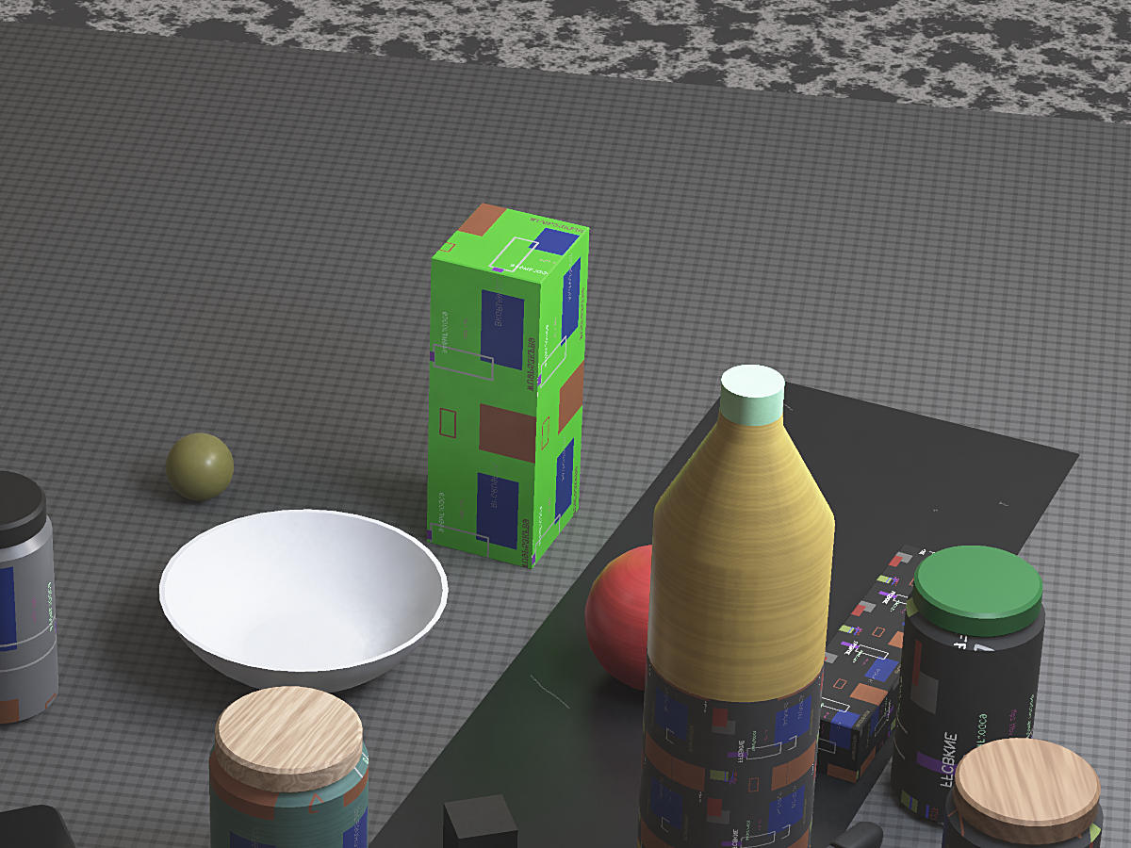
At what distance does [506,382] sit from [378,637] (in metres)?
0.16

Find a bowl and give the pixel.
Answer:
(303,598)

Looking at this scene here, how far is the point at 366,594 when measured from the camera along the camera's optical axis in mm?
2340

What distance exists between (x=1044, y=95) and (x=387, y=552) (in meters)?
2.16

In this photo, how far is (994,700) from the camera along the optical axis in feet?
7.04

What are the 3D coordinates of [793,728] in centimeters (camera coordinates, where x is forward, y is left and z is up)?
(203.8, -11.2, -15.0)

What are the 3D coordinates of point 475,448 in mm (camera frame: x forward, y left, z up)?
(2361, 51, -14)

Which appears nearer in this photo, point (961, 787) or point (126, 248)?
point (961, 787)

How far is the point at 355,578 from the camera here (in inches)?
92.36

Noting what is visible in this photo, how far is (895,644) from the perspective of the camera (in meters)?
2.27

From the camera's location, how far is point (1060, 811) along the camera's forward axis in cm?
202.9

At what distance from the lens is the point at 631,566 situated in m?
2.26

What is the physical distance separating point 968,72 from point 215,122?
1714mm

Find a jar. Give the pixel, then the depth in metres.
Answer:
(964, 667), 2.133 metres

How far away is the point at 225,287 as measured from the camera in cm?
265.2

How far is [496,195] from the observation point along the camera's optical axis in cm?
276.6

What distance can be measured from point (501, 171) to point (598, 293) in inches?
6.83

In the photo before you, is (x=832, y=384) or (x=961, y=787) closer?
(x=961, y=787)

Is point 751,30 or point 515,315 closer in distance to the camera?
point 515,315
